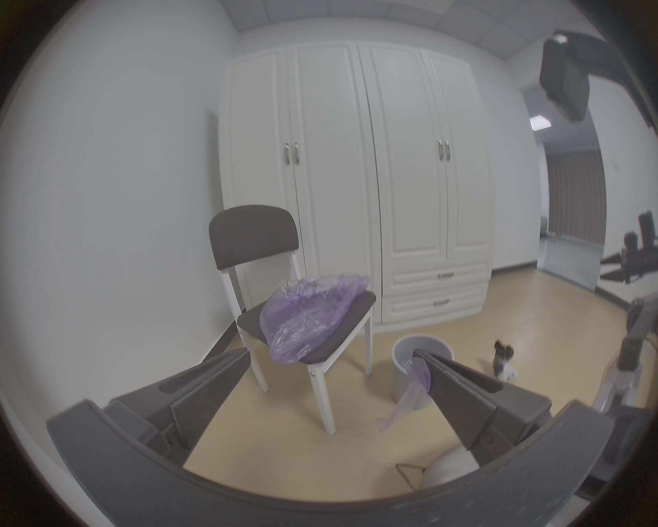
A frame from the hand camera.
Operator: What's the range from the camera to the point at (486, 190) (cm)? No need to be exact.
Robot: Close to 79 cm.
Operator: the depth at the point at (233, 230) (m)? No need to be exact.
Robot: 0.55 m, roughly.
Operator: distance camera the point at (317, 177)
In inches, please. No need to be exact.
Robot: 31 in from the camera.
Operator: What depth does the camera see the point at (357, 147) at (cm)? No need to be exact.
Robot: I'd estimate 76 cm.
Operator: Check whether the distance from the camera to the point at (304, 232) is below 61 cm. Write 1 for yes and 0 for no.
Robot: 0
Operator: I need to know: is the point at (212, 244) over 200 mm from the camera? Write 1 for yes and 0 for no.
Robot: 1
